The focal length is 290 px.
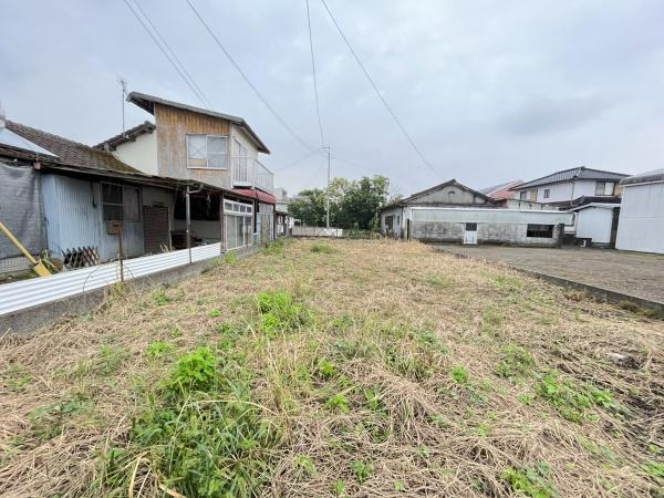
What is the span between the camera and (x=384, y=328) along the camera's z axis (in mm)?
3242

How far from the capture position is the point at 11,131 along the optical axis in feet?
19.8

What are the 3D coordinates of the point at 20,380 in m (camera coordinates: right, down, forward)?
(-2.43, 1.02, 2.26)

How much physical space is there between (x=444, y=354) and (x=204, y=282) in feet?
15.1

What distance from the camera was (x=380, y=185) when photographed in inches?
1107

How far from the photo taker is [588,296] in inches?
213

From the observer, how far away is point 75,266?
594cm

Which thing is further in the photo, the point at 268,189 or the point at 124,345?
the point at 268,189

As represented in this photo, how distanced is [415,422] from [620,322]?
398 centimetres

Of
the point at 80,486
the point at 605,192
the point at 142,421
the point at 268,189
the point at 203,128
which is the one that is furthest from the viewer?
the point at 605,192

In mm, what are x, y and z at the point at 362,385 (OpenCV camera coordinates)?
(232, 1044, 2215)

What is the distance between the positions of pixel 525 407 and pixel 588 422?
0.40 meters

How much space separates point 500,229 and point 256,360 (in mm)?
20068

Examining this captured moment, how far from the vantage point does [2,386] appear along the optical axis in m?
2.19

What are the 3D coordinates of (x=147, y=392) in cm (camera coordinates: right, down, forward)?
(-123, 96, 194)

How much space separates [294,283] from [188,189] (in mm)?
3678

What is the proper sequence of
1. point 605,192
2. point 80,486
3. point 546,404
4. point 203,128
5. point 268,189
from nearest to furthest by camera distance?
1. point 80,486
2. point 546,404
3. point 203,128
4. point 268,189
5. point 605,192

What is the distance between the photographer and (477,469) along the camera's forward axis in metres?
1.57

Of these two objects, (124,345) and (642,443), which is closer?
(642,443)

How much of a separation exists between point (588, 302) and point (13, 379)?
747 centimetres

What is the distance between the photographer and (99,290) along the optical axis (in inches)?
156

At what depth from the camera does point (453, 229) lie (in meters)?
18.9

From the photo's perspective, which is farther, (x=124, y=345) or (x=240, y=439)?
(x=124, y=345)
